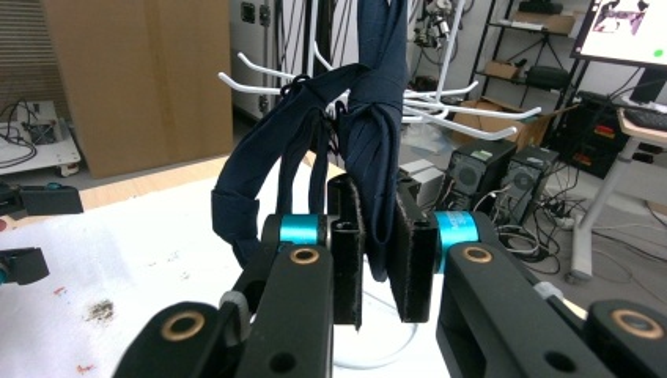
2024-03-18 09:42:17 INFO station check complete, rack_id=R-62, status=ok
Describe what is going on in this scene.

A black robotic gripper is holding dark blue fabric that hangs by a white rack with several curved arms. Below is a white work surface with some small stains. Behind it is a cluttered room with a large brown panel, shelves, computer equipment and tangled cables.

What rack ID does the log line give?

R-62

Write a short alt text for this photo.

A robot gripper grasps dark blue fabric beside a white rack in a cluttered workspace.

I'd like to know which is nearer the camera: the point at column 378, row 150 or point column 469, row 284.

Point column 469, row 284, by the look of it.

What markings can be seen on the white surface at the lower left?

A dark brown smudge and small reddish spots

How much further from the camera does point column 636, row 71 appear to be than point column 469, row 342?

Point column 636, row 71 sits 226.5 cm further back.

